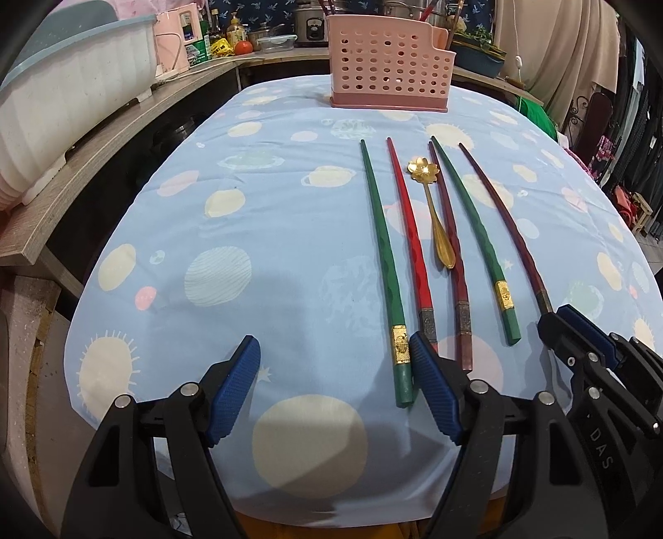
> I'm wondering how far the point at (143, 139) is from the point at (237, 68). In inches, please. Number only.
14.3
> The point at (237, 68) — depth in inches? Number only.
22.2
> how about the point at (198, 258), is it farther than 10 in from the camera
No.
